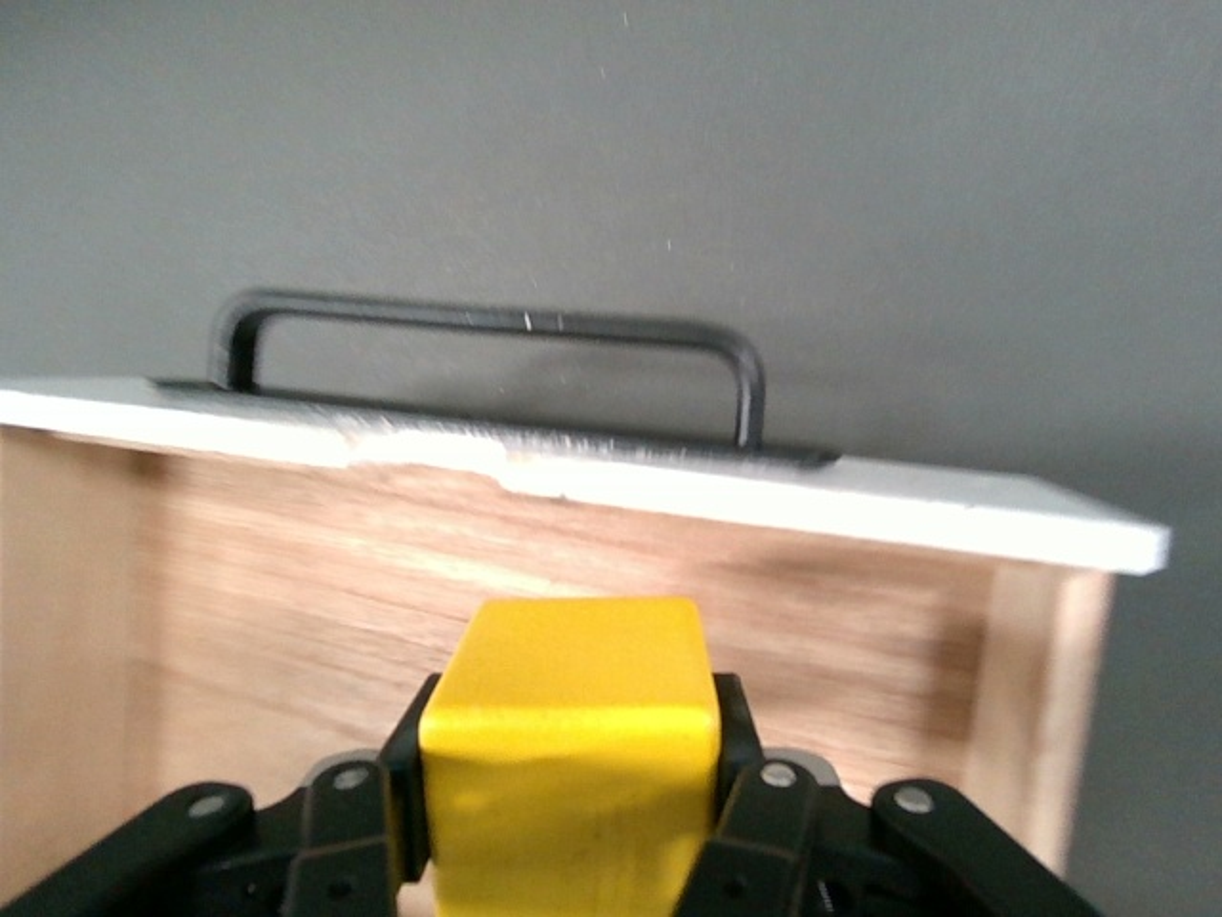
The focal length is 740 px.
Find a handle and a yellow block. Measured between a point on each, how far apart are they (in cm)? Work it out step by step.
Handle: pixel (249, 314), depth ~ 21.6 cm
Yellow block: pixel (569, 726), depth ~ 11.8 cm
Difference in the image plane ~ 13.2 cm
Depth difference = 21.6 - 11.8 = 9.8 cm
Distance = sqrt(difference in the image plane**2 + depth difference**2) = sqrt(13.2**2 + 9.8**2) = 16.4 cm
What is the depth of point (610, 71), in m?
0.321
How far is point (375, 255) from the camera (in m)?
0.355
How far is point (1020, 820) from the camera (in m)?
0.178
